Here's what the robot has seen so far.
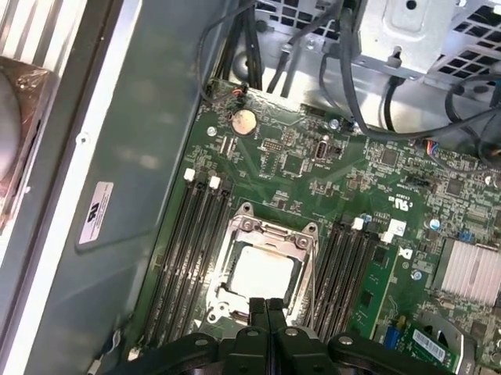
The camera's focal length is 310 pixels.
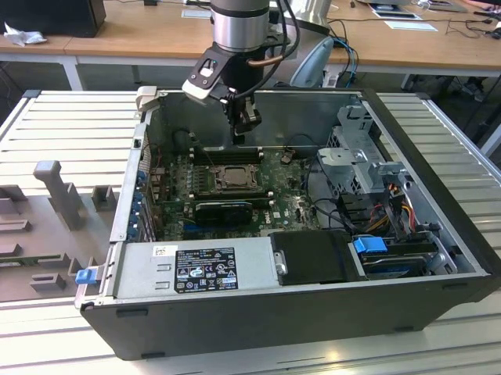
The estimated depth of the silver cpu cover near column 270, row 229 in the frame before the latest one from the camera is 248 millimeters.
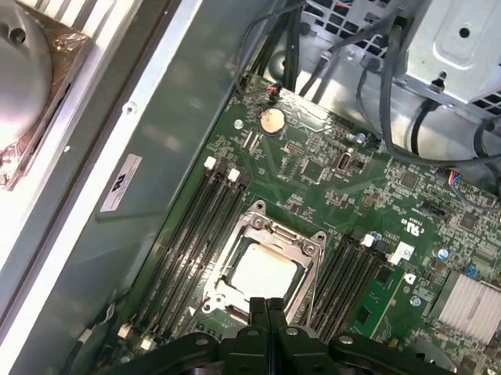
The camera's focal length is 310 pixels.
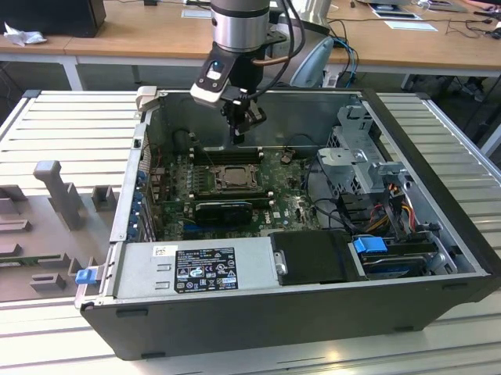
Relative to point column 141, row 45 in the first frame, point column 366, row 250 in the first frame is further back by 122 millimeters.
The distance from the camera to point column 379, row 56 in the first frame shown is 174 millimeters.
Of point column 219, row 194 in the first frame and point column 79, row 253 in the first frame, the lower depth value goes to point column 79, row 253 in the first frame.
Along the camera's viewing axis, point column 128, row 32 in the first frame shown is 108 millimeters out.
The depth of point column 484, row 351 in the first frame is 249 millimeters.
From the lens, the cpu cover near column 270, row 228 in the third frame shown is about 249 millimeters away.
